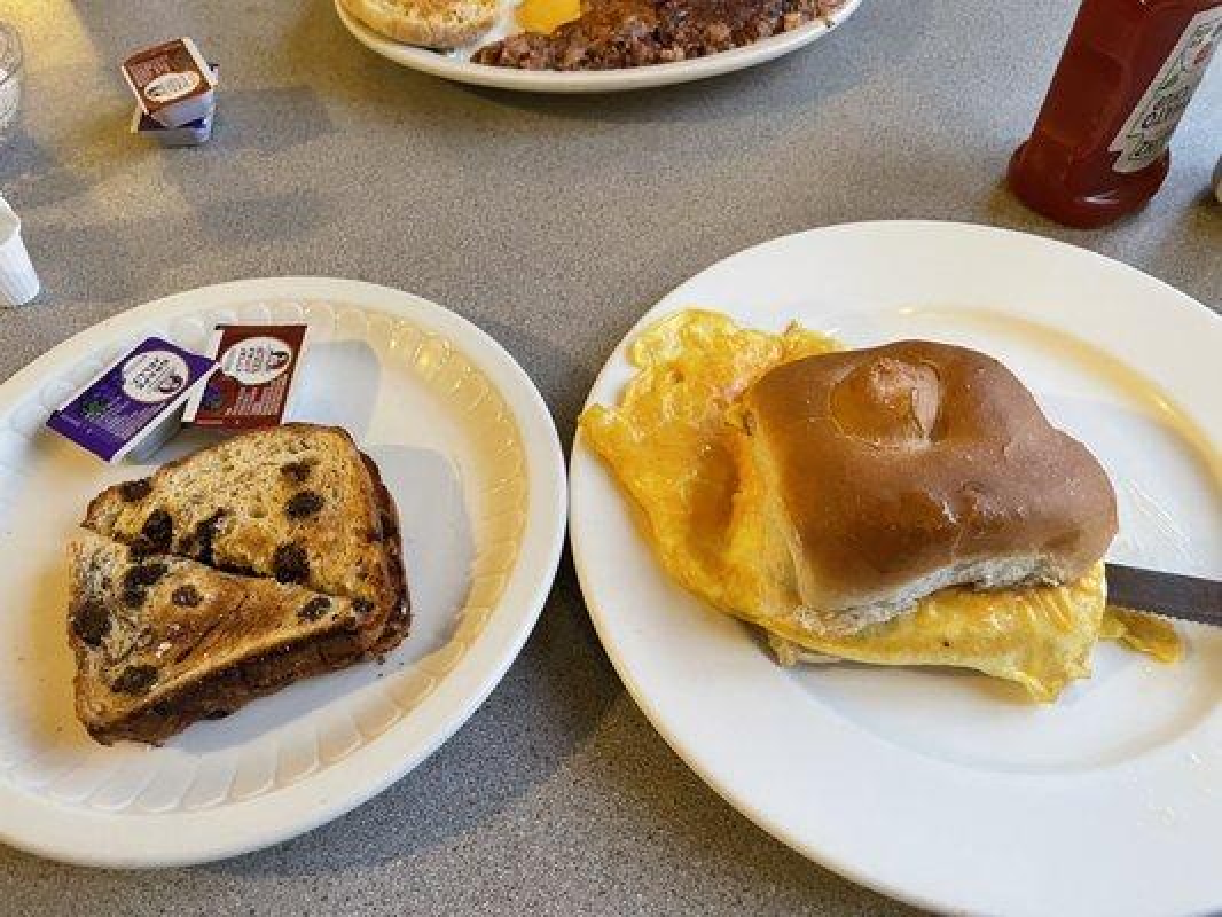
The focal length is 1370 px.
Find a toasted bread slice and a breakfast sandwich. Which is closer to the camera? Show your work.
Toasted bread slice: at (273, 516), depth: about 39.9 cm
Breakfast sandwich: at (870, 500), depth: about 34.9 cm
Compare the depths: 34.9 < 39.9
Closer to the camera: breakfast sandwich
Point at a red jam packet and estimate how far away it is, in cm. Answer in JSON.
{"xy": [248, 377], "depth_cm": 44.1}
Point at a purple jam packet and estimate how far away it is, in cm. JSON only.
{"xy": [134, 402], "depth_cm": 43.1}
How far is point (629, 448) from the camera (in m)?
0.406
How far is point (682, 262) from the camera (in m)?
0.510
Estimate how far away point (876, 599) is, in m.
0.359
